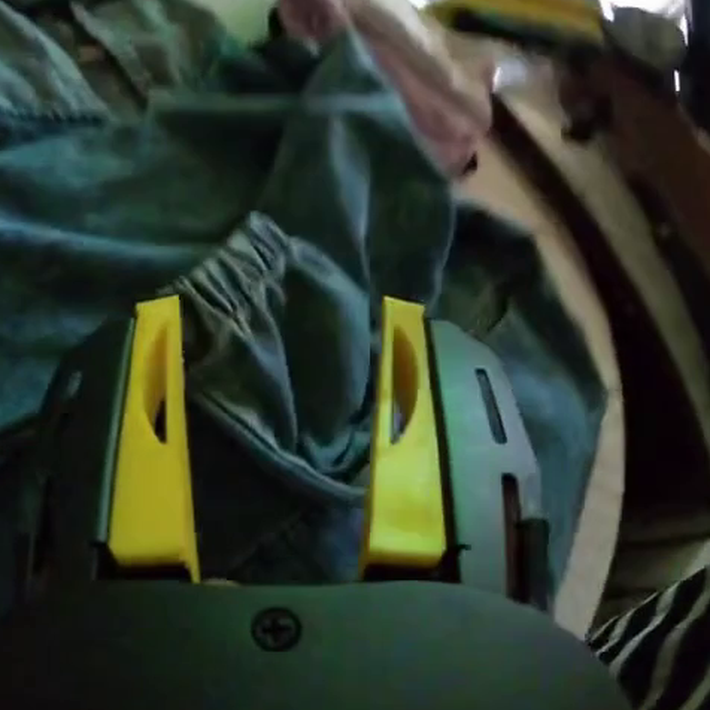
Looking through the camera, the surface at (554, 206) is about 60.9 cm away.
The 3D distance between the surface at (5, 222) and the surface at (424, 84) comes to 43.7 cm.
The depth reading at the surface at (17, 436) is 15.2 cm.
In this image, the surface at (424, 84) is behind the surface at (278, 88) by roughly 11.5 cm.
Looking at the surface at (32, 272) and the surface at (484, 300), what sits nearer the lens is the surface at (32, 272).
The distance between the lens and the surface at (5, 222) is 16.1 cm.
